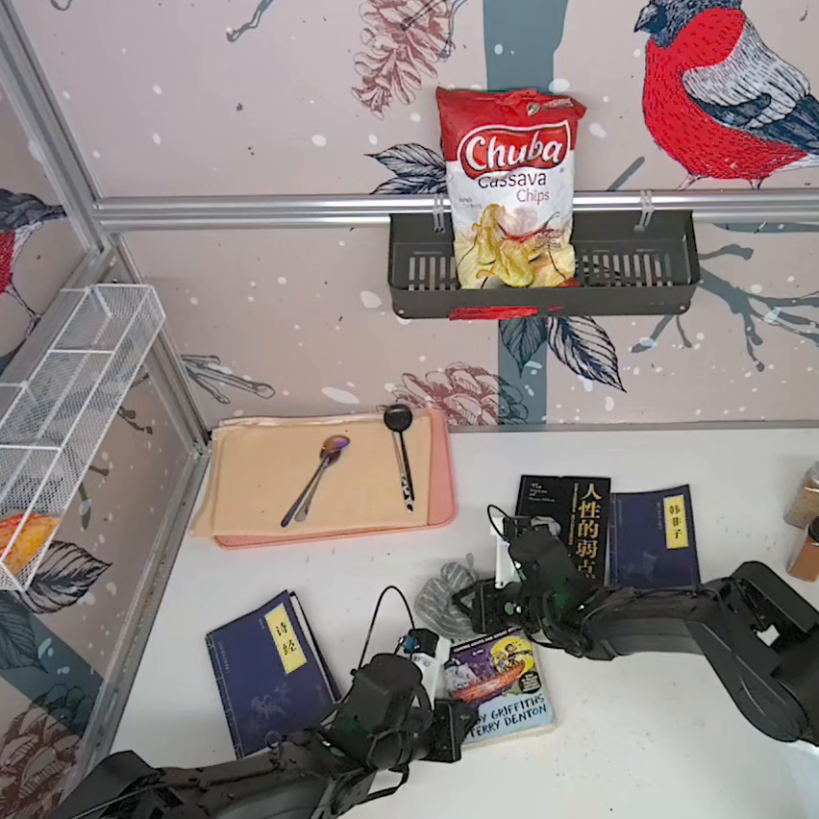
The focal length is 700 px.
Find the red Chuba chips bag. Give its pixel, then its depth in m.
(508, 155), 0.830 m
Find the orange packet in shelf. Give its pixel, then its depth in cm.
(23, 544), 67.7 cm
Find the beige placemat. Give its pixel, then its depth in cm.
(305, 473), 116.4 cm
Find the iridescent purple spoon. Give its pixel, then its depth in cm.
(333, 445), 120.4 cm
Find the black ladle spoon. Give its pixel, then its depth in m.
(398, 418), 1.244 m
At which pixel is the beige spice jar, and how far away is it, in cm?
(813, 493), 103.4 cm
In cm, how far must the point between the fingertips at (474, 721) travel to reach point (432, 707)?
10.7
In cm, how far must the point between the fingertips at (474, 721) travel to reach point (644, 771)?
21.9
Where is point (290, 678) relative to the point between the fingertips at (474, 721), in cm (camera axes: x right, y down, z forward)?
-23.9, -4.7, 2.6
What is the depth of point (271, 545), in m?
1.08
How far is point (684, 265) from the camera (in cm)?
93.9
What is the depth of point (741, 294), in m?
1.12
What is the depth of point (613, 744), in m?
0.88
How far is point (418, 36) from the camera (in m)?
0.82
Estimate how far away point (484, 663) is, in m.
0.93
